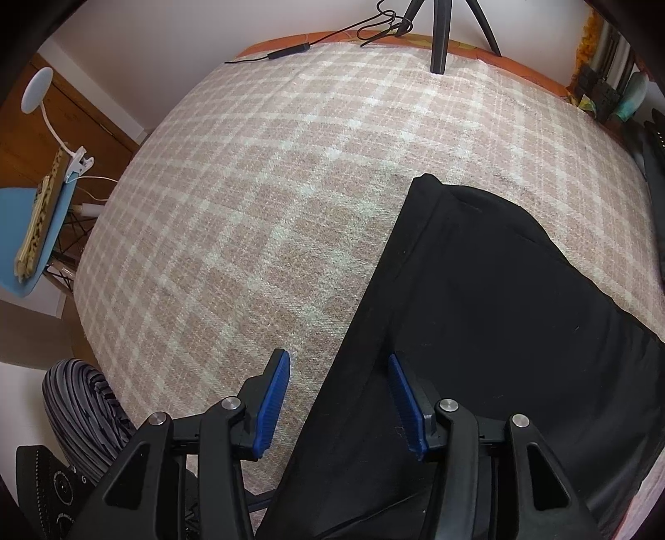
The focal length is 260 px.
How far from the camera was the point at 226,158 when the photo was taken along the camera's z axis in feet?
0.708

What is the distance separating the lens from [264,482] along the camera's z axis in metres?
0.134

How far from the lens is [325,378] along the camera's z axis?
14.5cm

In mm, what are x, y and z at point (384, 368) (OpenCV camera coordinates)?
(28, 44, 136)

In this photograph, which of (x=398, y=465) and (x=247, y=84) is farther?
(x=247, y=84)

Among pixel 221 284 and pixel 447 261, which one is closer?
pixel 447 261

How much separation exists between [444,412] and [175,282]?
8.44 inches

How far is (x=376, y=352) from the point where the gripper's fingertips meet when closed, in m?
0.024

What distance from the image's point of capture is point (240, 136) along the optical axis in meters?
0.221

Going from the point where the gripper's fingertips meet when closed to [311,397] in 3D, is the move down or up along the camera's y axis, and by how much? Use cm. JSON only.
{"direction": "down", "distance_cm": 2.9}

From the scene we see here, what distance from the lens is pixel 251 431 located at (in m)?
0.068

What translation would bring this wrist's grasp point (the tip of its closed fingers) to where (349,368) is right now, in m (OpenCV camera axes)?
(0.007, 0.008, 0.008)

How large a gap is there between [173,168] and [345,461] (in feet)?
1.113

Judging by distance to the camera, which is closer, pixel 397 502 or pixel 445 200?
pixel 397 502

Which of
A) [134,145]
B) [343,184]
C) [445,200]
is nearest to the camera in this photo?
[445,200]

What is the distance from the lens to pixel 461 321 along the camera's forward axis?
0.438ft

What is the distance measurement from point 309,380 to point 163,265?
172 millimetres

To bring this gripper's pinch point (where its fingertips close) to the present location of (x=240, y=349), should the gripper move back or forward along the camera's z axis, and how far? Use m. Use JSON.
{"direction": "forward", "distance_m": 0.032}

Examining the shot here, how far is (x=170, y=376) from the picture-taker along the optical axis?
0.564ft

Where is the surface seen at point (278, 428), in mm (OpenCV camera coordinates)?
(-35, 88, 142)

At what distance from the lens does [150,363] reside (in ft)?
0.593

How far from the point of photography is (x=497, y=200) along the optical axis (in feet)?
0.464

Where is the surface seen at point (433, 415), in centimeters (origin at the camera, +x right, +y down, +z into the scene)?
(3.2, 4.1, 7.2)

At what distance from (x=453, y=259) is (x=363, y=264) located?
0.055 metres

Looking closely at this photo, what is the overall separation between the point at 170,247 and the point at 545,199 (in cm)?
32.3

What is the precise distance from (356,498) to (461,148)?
10.09 inches

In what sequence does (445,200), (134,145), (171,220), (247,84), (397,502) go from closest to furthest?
(397,502)
(445,200)
(171,220)
(247,84)
(134,145)
